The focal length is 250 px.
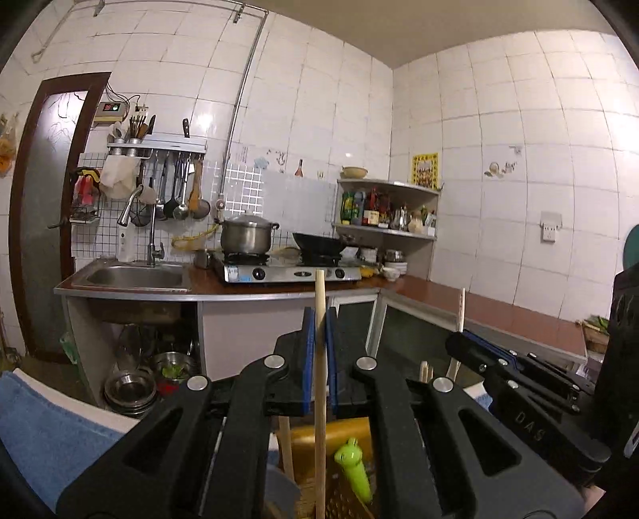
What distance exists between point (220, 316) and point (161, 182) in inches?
31.26

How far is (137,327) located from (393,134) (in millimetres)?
2436

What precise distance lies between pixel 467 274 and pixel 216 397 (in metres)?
1.672

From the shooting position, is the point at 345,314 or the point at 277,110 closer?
the point at 345,314

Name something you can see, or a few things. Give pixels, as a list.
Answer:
- blue-towelled worktop (44, 430)
- green frog-headed utensil (354, 469)

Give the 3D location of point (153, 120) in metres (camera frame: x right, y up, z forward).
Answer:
(-0.941, 0.758, 1.007)

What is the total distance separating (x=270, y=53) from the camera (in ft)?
4.230

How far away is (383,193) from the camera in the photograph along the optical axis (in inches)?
69.30

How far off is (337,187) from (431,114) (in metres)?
1.011

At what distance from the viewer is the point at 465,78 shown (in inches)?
50.14

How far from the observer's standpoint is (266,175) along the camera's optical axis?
4.809 ft

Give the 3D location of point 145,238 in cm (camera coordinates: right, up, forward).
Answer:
(-94.9, 8.5, 110.5)

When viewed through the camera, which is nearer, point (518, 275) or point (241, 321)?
point (241, 321)

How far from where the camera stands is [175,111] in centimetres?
108.1

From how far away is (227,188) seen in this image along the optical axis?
1.339 meters

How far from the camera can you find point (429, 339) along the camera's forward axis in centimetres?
103.2

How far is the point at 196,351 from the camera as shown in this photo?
92.6cm
